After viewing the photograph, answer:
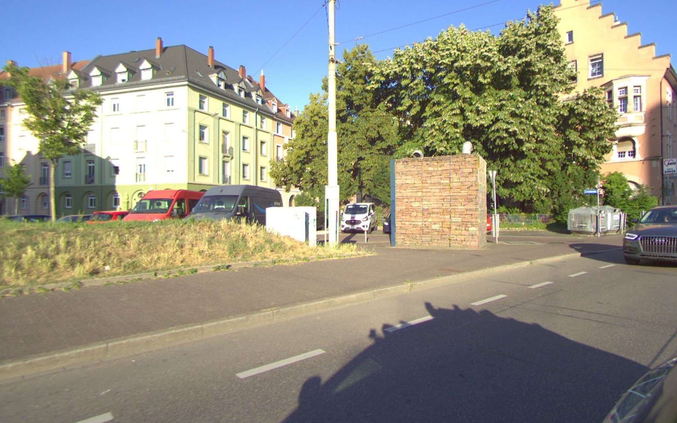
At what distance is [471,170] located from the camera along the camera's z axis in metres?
14.7

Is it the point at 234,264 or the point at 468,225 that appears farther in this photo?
the point at 468,225

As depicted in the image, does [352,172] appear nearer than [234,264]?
No

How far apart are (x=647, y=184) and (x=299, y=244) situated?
26.4 m

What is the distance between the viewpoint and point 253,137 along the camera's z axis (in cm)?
4803

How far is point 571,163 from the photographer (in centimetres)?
2697

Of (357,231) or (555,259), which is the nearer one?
(555,259)

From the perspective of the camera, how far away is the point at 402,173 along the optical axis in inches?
624

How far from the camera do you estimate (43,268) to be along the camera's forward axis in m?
6.76

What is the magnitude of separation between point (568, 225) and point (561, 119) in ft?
24.7

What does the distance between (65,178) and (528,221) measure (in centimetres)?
4704

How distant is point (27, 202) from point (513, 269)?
53.7m

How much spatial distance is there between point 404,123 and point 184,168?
872 inches

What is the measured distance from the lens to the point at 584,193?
2689 cm

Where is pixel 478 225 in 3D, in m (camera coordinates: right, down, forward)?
(5.25, 0.49, 14.56)

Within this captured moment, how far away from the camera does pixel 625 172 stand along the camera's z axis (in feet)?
85.1

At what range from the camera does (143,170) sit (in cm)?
3951

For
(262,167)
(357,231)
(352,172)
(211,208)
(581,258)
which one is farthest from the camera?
(262,167)

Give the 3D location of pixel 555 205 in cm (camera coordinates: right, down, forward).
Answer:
(1529, -40, 2731)

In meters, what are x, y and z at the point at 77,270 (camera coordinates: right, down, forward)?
(-4.67, 1.02, 6.83)

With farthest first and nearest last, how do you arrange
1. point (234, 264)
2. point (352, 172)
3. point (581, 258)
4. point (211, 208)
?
point (352, 172), point (211, 208), point (581, 258), point (234, 264)

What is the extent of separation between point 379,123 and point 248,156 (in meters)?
21.8

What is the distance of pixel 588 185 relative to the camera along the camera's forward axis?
26.6 m
